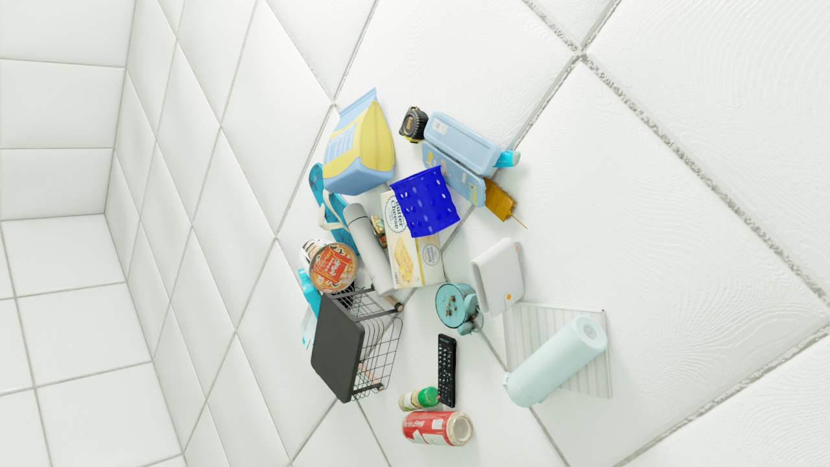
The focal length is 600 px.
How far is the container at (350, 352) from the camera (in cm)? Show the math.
Edges: (356, 289), (356, 399)
Physical span: about 25.2 cm
Span in pixels = 399 - 289 = 110 px
Depth = focal length * physical span / span in pixels = 600 * 25.2 / 110 = 137.5 cm
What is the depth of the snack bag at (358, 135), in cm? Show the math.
Edges: (361, 96), (360, 194)
Physical span: about 21.8 cm
Span in pixels = sqrt((361 - 360)^2 + (194 - 96)^2) = 98 px
Depth = focal length * physical span / span in pixels = 600 * 21.8 / 98 = 133.5 cm
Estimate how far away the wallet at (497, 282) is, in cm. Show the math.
Edges: (497, 242), (497, 315)
Physical span: about 12.6 cm
Span in pixels = 315 - 242 = 73 px
Depth = focal length * physical span / span in pixels = 600 * 12.6 / 73 = 103.6 cm
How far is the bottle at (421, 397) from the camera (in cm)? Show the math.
Edges: (398, 403), (438, 394)
Physical span: about 8.9 cm
Span in pixels = sqrt((438 - 398)^2 + (403 - 394)^2) = 41 px
Depth = focal length * physical span / span in pixels = 600 * 8.9 / 41 = 130.2 cm
